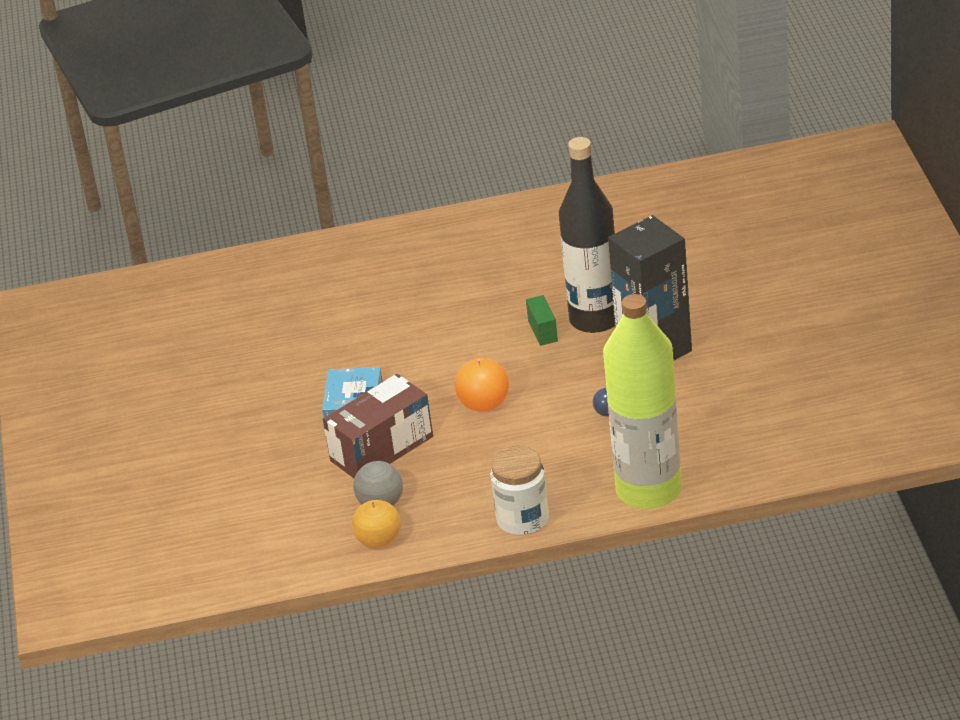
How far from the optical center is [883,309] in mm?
3829

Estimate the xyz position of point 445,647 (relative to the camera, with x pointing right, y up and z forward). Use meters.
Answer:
(-0.057, -0.475, 4.472)

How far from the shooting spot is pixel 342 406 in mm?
3658

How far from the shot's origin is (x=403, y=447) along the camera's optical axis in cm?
367.7

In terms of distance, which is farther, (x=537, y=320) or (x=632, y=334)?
(x=537, y=320)

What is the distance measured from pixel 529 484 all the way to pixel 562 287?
0.532 meters

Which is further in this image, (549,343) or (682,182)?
(682,182)

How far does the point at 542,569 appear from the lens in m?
4.594

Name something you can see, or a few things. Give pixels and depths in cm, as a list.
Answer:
- block (541, 320): 382.0 cm
- bottle (642, 409): 344.7 cm

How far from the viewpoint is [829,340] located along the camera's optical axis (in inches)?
149.09

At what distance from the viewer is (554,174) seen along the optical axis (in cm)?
549.3

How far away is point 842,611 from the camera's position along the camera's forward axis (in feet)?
14.586

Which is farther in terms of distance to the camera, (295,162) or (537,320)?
(295,162)

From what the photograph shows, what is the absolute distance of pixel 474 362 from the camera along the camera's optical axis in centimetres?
371.8

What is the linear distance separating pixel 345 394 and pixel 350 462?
0.144 meters

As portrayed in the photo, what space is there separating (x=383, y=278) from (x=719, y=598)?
89.7cm

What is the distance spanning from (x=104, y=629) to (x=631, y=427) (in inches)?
28.54

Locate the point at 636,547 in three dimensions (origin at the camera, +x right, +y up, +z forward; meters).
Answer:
(0.267, -0.320, 4.613)
